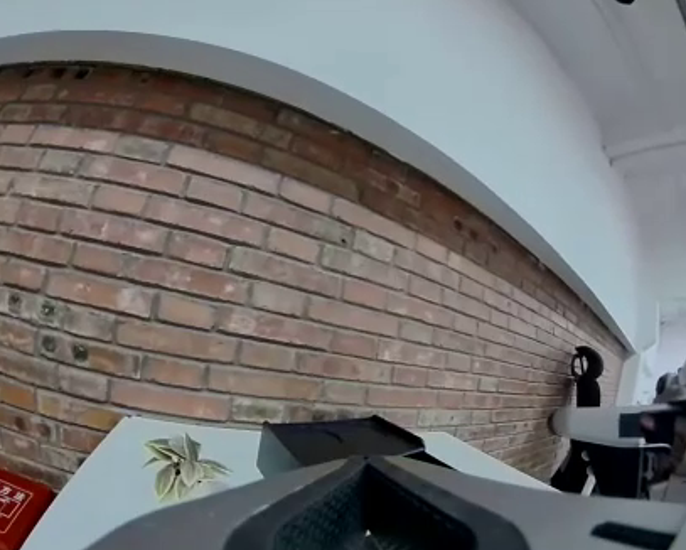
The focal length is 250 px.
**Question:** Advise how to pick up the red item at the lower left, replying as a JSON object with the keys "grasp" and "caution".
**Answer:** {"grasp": "Move the camera to see the whole item first, then grip it gently by opposite edges.", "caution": "It is cut off by the edge of the picture, so its full shape and contents are unknown; avoid squeezing hard."}

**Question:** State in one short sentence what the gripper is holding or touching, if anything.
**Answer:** The gripper does not appear to be holding anything.

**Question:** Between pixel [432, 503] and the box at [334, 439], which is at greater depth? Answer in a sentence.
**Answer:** That would be the box at [334, 439].

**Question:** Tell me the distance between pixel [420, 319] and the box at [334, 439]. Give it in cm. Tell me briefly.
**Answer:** Approximately 39.8cm.

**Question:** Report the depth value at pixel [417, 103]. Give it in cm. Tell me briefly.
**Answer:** Roughly 53.5cm.

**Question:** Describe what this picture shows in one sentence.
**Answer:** A wide-angle view from a gripper shows a white surface with a small leafy plant or plant design and a black box-like object, next to a brick wall, with a red item at the lower left and black and white equipment on the right.

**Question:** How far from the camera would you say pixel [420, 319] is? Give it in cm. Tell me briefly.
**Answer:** 64.2cm or so.

